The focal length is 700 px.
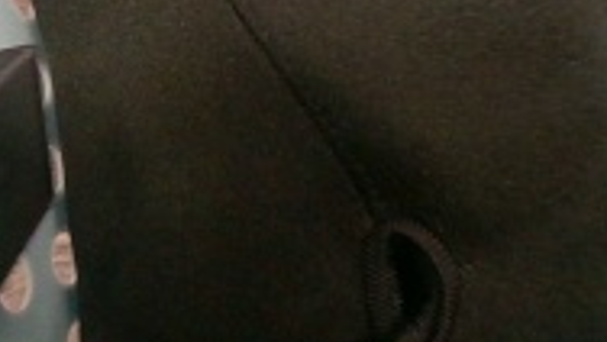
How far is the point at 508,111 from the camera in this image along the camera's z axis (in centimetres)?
8.8

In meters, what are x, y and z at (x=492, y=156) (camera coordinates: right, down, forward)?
(0.024, -0.002, 0.089)

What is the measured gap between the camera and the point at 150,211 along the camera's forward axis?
0.315 ft

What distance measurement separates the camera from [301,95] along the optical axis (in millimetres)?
91

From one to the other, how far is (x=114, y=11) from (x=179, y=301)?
0.04 m

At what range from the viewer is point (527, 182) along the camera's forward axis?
0.294 ft

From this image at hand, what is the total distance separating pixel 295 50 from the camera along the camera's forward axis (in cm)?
8.8

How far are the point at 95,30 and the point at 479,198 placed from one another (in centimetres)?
5.6

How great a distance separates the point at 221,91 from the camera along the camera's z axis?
92 mm

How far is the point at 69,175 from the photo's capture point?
0.10 metres

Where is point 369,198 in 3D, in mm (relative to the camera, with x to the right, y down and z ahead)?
(9, 3, 92)

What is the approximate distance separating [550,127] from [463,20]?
0.057 ft

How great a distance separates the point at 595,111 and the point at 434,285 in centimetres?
3.0

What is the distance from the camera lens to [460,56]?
87 millimetres

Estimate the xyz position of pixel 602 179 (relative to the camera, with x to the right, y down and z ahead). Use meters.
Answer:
(0.038, 0.001, 0.091)

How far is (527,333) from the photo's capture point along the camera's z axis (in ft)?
0.30

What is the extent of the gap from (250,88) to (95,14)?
0.02 meters
